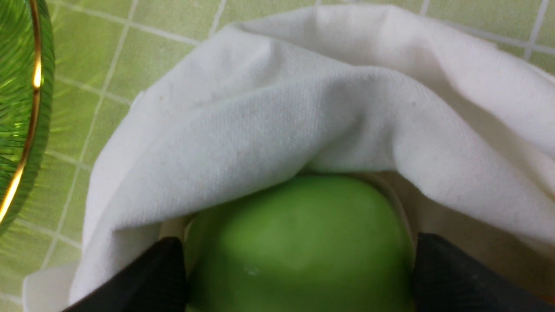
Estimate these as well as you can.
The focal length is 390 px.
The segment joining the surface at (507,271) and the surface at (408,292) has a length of seventy-one millimetres.
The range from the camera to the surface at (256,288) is one hundred three millimetres.
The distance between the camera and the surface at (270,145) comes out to one hundred three millimetres.
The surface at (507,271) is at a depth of one hundred fifty-nine millimetres.
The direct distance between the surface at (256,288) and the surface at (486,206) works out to seventy-three millimetres.
